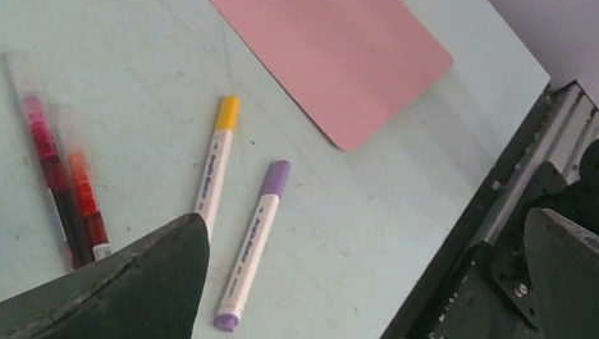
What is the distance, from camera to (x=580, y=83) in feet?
2.35

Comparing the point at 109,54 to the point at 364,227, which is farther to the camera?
the point at 364,227

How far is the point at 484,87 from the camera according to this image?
0.59 meters

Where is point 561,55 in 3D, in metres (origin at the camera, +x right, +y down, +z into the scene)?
(0.361, -0.157, 0.714)

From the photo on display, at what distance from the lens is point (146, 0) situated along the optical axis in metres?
0.40

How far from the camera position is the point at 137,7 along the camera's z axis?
392 millimetres

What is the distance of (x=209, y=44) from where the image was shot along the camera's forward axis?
0.41m

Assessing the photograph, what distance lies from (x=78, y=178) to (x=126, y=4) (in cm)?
14.0

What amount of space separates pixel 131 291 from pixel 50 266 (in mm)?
208

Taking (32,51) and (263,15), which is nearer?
(32,51)

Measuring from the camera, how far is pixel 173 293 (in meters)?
0.13

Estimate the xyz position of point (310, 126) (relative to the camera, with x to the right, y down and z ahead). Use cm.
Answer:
(1.0, -3.4, 42.6)

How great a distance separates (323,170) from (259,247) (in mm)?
93

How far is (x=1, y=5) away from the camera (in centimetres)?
34.3

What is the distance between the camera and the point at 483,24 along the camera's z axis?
652mm

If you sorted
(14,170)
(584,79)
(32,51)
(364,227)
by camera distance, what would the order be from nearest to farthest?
(14,170)
(32,51)
(364,227)
(584,79)

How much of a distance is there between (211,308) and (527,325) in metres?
0.27

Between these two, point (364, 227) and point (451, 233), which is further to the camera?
point (451, 233)

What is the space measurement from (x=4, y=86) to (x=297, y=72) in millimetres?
204

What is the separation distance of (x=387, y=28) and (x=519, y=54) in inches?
9.21

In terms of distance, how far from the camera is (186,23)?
408mm

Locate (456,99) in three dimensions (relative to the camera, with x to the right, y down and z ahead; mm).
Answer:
(162, -72, 548)

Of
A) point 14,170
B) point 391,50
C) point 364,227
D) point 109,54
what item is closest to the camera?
point 14,170
